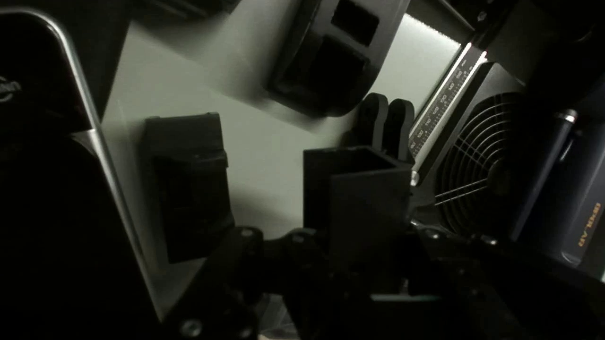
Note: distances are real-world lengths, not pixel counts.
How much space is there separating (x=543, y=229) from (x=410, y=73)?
0.140 m

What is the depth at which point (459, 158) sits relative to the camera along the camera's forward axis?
0.820 ft

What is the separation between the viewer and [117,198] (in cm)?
16.4

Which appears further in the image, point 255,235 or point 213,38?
point 213,38

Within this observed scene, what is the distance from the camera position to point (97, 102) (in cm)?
16.8

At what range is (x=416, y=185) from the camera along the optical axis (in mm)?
245

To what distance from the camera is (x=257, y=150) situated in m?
0.213

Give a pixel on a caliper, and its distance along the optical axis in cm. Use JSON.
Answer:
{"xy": [446, 94], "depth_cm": 24.0}

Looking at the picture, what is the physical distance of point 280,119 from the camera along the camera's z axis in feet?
0.698

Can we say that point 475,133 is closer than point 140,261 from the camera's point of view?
No

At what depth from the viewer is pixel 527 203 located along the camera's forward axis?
9.35 inches

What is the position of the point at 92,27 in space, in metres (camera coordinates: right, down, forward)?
(-0.096, -0.066, 0.158)

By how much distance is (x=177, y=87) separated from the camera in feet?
0.631

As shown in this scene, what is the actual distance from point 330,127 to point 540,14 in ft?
0.577

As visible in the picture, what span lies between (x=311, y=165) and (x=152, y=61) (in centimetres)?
10.9

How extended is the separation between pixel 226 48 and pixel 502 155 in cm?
21.1

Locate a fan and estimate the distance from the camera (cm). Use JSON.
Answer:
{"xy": [487, 150], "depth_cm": 25.6}

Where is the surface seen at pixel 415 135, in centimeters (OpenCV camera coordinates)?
(7.7, -2.5, 23.9)

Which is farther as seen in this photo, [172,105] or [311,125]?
[311,125]
